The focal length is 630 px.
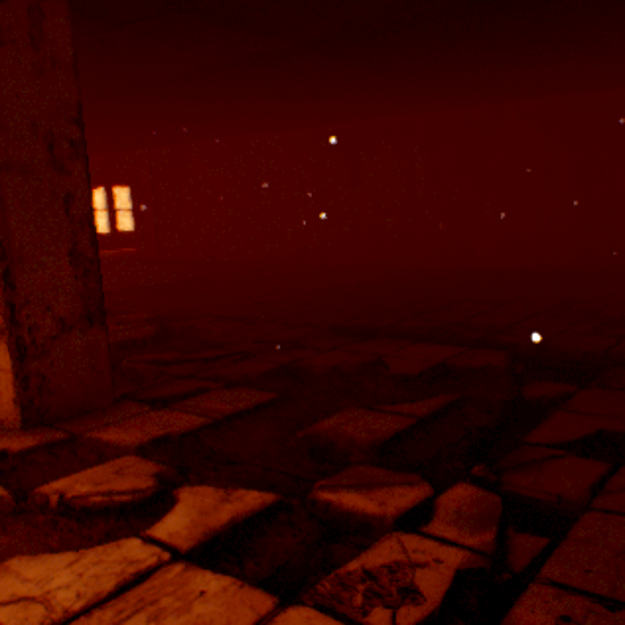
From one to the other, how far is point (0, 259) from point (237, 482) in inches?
77.3

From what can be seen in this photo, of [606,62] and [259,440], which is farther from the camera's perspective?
[606,62]

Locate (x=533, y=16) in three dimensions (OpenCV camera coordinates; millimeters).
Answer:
(1794, -2404, 4765)

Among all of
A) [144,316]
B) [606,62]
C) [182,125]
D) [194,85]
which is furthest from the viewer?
[182,125]

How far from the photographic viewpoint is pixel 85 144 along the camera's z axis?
4312 mm

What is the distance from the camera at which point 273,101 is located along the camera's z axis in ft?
29.5

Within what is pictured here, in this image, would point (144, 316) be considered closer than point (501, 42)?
No

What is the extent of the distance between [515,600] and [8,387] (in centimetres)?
332

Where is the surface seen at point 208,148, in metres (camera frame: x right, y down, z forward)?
(-2.18, -3.68, 14.58)

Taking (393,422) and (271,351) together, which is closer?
(393,422)

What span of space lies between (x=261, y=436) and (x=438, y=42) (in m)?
3.96

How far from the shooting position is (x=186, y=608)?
218cm

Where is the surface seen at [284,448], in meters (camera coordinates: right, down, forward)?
(-0.12, 0.74, 3.62)

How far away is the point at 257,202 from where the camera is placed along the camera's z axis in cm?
1382

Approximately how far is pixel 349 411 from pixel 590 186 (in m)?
6.76

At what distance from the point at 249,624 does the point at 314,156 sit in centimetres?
1120

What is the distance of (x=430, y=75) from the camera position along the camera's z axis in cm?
723

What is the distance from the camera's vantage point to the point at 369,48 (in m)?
5.87

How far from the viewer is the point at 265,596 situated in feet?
7.12

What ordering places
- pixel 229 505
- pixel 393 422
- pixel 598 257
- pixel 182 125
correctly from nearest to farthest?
pixel 229 505, pixel 393 422, pixel 598 257, pixel 182 125

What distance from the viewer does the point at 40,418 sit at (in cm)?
426

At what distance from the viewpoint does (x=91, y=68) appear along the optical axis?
6.85 meters

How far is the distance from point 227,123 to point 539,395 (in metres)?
8.81
